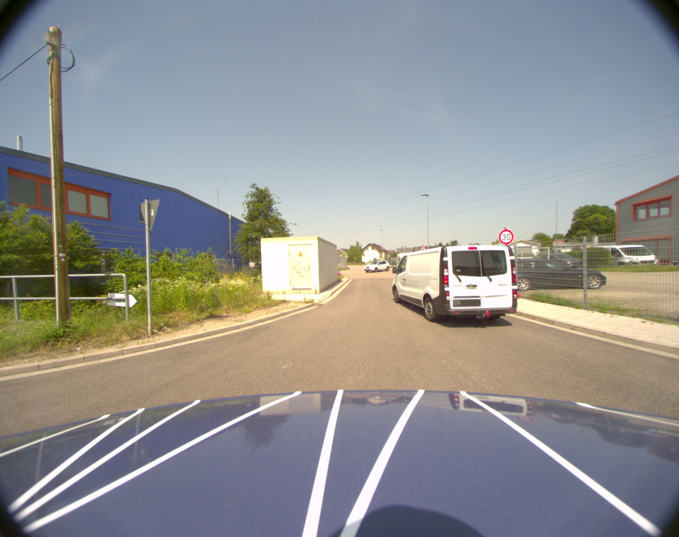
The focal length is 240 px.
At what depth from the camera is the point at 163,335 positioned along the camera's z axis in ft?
18.9

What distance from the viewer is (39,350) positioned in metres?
4.60

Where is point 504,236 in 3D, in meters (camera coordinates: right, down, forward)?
(6.28, -1.31, 9.13)

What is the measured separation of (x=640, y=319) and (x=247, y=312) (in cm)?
1057

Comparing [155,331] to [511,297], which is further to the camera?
[155,331]

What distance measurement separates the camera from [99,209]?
550 inches

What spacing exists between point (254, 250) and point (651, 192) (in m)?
35.8

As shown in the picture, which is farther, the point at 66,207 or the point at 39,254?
the point at 66,207

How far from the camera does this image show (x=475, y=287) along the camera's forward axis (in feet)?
16.1

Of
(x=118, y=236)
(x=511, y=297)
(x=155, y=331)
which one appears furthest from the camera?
(x=118, y=236)

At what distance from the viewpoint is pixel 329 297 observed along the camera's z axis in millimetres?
12064

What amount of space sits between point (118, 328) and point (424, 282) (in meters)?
7.66

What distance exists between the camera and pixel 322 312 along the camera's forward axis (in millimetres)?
8941

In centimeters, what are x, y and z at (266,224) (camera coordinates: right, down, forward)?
(-722, -449, 2317)

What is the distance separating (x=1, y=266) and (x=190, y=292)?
22.6 ft

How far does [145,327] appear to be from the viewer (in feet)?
18.5

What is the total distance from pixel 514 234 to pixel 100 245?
21.1 meters

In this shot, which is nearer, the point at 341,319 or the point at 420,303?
the point at 420,303

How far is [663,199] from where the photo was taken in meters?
19.7

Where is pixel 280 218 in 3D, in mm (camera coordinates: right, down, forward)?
(-6440, -5647, 25367)

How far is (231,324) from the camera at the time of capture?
7.03 metres

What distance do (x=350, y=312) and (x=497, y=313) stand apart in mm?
4692

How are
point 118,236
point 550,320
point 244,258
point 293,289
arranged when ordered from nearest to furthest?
point 550,320 < point 293,289 < point 118,236 < point 244,258
